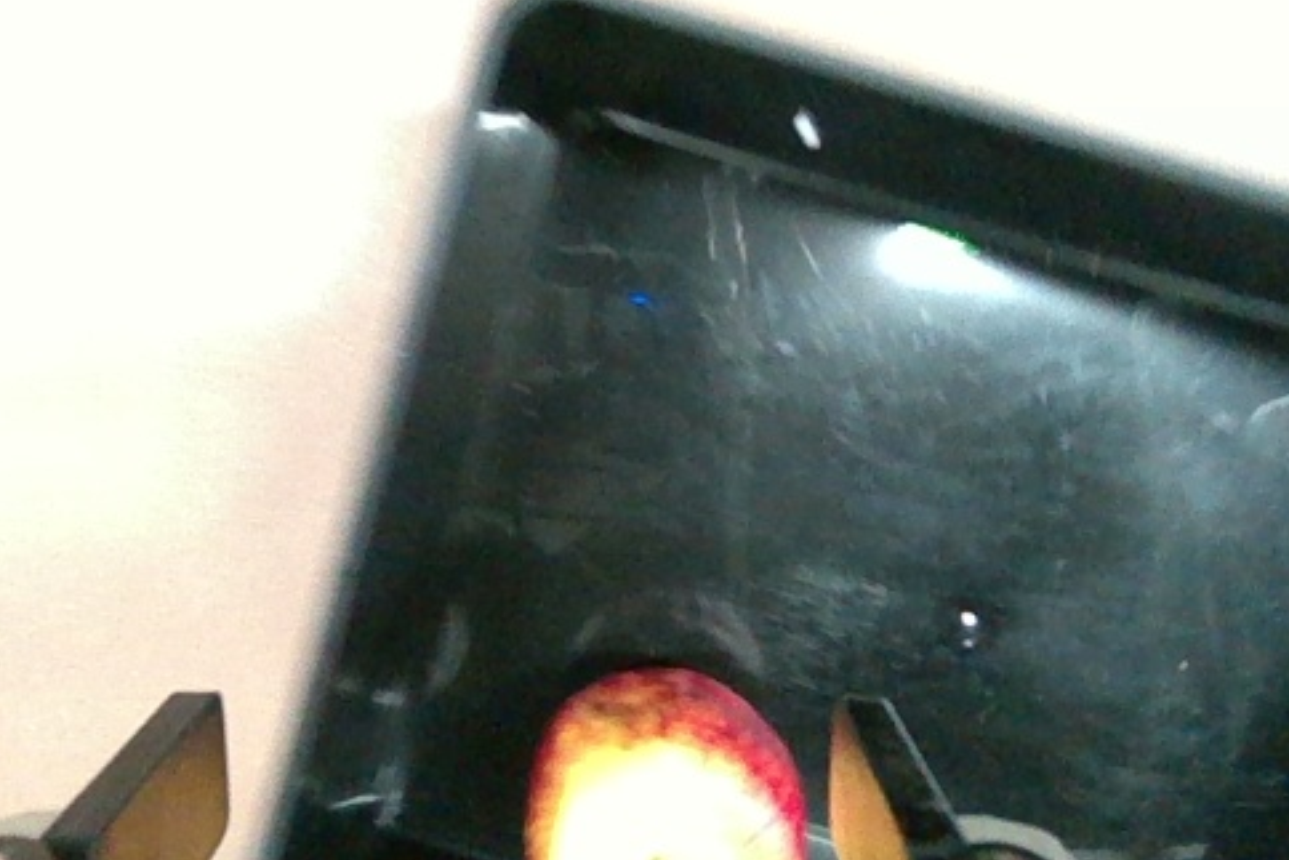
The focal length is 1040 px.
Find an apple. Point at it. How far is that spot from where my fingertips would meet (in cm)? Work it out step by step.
Where the fingertips would meet: at (529, 753), depth: about 16.4 cm
Apple: at (667, 797), depth: about 23.9 cm
Forward = object depth - fingertip depth = 23.9 - 16.4 = 7.5 cm
Right of the fingertips: about 2.7 cm
Down from the fingertips: about 3.9 cm
Straight-line distance = sqrt(forward^2 + right^2 + down^2) = sqrt(7.5^2 + 2.7^2 + 3.9^2) = 8.9 cm
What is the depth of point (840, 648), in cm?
29.7
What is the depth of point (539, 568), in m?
0.301
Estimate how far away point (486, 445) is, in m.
0.298
